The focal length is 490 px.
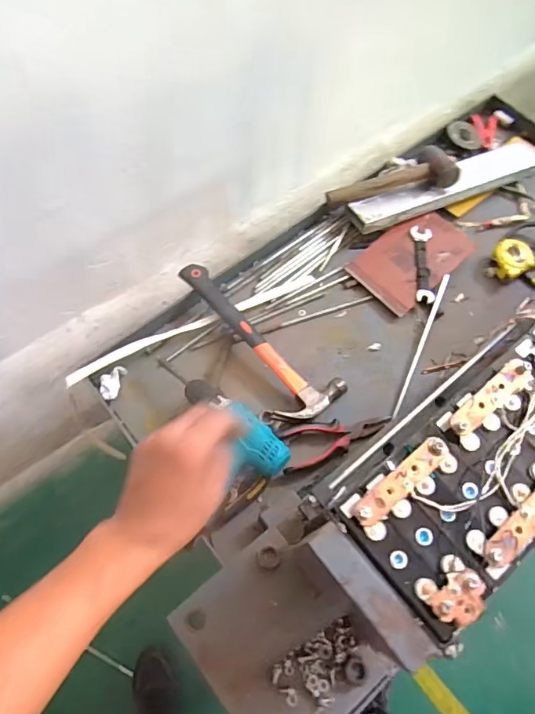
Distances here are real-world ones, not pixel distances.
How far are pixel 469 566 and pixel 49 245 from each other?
45.42 inches

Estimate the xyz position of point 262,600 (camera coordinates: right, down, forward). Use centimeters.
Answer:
(-0.6, 28.0, 56.2)

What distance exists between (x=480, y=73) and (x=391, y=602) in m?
2.191

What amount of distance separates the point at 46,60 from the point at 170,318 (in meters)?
0.543

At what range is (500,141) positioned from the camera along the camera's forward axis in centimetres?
101.5

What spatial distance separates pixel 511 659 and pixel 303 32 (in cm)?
164.2

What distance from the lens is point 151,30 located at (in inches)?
37.27

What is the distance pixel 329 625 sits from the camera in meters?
0.552

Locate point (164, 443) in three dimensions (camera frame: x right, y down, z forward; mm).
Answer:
(-84, 70, 396)

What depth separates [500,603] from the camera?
1.311m

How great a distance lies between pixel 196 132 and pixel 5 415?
909mm

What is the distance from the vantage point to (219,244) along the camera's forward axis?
1449 millimetres

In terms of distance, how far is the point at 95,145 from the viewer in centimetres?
107.3

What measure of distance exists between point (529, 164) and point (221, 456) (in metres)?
0.880

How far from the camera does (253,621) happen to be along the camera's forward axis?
553 millimetres

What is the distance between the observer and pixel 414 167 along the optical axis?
0.913 m

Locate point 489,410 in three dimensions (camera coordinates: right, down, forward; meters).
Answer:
(0.211, 0.051, 0.462)

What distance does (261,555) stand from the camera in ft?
1.876

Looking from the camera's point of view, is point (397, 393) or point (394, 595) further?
point (397, 393)

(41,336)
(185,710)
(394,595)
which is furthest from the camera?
(41,336)

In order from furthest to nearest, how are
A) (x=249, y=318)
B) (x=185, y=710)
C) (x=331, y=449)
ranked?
1. (x=185, y=710)
2. (x=249, y=318)
3. (x=331, y=449)

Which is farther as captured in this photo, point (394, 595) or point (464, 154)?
point (464, 154)

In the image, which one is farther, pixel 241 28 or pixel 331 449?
pixel 241 28
